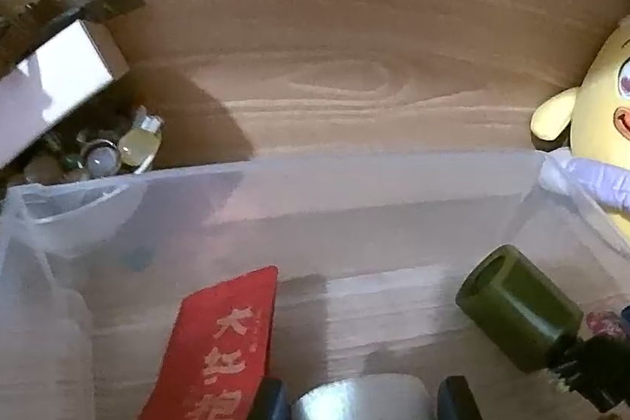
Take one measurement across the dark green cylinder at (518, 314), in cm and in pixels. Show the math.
Physical size ≈ 4.1 cm
Opposite edges: (491, 342), (551, 282)
Size in the image = √((551 - 491)² + (342 - 282)²) = 85 px
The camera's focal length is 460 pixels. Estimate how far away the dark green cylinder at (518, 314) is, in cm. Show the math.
Depth = focal length · physical size / size in the image = 460 · 4.1 / 85 = 22.2 cm
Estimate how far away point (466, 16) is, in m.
0.271
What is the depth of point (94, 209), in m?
0.159
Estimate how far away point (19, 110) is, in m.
0.152
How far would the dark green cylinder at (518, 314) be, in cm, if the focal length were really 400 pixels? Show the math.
Depth = focal length · physical size / size in the image = 400 · 4.1 / 85 = 19.3 cm
